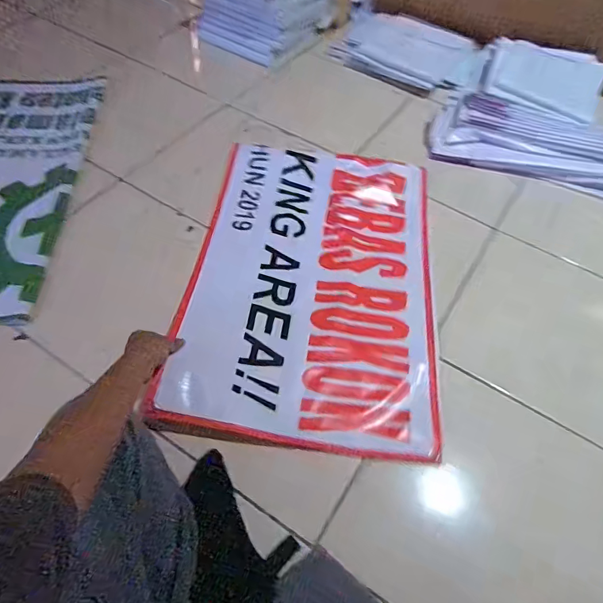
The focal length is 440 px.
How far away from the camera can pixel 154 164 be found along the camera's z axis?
3.886 feet

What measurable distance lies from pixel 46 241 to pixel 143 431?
0.611 metres

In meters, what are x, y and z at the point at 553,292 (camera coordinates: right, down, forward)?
(0.560, -0.018, 0.958)

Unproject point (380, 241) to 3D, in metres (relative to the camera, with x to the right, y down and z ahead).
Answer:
(0.179, -0.132, 0.981)

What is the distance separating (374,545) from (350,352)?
332 mm

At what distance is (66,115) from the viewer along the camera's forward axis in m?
1.228

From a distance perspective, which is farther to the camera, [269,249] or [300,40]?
[300,40]

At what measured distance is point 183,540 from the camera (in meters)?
0.567

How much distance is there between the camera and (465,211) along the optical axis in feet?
3.801

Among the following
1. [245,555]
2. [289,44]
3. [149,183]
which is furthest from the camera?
[289,44]

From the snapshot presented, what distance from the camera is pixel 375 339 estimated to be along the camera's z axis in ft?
2.808

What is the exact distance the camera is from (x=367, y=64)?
1.545 metres

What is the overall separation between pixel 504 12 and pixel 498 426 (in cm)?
146.8

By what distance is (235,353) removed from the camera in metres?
0.796

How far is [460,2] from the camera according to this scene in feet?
5.090

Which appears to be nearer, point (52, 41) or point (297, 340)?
point (297, 340)

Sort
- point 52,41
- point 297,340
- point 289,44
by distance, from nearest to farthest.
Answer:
point 297,340
point 289,44
point 52,41

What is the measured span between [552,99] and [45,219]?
1324 millimetres

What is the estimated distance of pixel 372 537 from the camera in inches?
25.19

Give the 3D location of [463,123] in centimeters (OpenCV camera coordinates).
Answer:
(44.4, -48.2, 120.0)

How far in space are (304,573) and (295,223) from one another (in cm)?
69.9

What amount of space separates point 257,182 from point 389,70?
0.804m

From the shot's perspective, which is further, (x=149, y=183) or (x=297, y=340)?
(x=149, y=183)
